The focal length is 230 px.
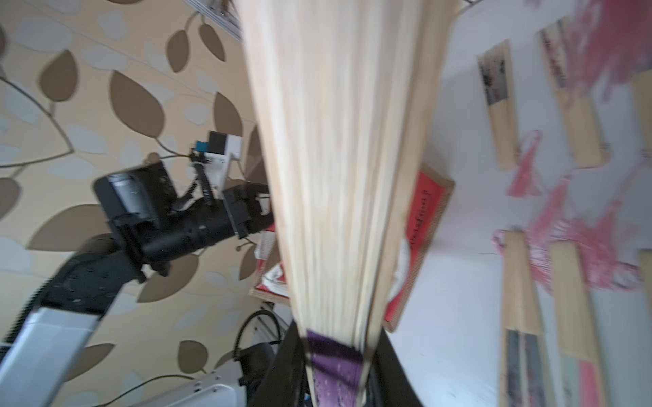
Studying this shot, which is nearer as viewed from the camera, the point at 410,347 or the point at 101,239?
the point at 101,239

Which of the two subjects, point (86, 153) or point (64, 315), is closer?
point (64, 315)

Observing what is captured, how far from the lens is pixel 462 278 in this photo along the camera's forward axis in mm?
317

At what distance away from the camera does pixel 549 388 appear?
0.226 metres

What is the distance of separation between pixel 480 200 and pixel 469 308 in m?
0.140

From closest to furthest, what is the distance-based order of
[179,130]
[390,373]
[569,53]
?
[390,373], [569,53], [179,130]

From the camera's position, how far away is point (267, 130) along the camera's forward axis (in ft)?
0.162

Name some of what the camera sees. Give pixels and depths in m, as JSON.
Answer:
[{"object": "pink tassels", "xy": [525, 165], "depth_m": 0.297}]

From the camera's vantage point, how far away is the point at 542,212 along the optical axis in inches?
10.62

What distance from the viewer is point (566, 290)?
9.34 inches

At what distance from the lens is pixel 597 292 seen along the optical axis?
0.221 m

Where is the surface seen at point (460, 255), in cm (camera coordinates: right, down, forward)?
(18.8, 7.3, 32.7)

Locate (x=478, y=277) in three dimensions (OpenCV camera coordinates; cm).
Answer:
(19.7, 9.6, 30.2)

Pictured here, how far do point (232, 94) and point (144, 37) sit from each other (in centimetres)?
22.3

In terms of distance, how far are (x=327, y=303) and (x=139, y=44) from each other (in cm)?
77.9

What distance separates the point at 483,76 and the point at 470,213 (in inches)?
8.73

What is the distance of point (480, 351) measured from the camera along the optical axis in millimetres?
278

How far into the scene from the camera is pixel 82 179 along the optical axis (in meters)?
0.510
